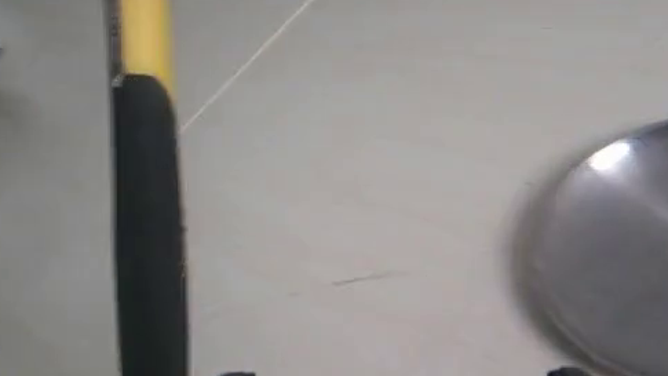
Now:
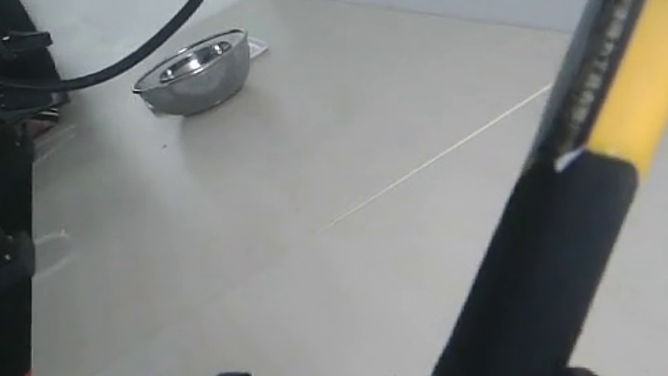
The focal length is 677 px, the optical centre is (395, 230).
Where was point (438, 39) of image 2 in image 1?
[173, 9]
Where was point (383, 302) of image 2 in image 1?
hidden
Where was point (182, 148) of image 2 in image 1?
out of view
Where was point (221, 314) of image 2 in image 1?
[22, 308]
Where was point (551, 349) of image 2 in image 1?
[160, 190]
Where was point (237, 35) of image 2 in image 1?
out of view
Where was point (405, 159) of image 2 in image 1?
hidden
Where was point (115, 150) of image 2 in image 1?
out of view
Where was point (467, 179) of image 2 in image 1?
[222, 133]
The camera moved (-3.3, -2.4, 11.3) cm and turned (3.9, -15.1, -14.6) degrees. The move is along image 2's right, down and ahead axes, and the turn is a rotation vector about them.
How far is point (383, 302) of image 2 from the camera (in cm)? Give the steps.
Same point in image 1: hidden, so can't triangulate
Depth by eye ≈ 53.5 cm
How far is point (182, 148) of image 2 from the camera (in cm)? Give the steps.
Same point in image 1: out of view, so can't triangulate
Depth by eye ≈ 102.5 cm
